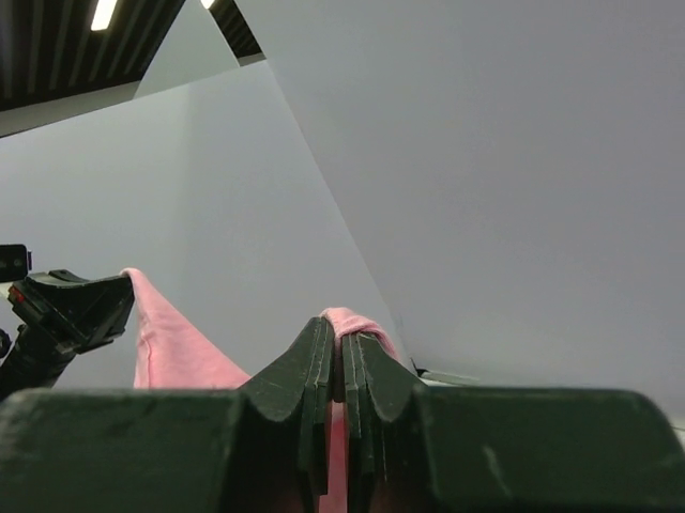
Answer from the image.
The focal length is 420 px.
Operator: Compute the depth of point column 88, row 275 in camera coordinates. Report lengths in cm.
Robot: 76.0 centimetres
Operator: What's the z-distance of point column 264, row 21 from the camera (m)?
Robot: 0.974 metres
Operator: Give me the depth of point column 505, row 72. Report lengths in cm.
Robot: 66.0 centimetres
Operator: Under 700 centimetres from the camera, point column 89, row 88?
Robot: yes
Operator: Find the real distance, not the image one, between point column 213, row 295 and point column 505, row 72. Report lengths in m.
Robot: 0.695 metres
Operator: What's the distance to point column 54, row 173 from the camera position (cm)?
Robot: 74.4 centimetres
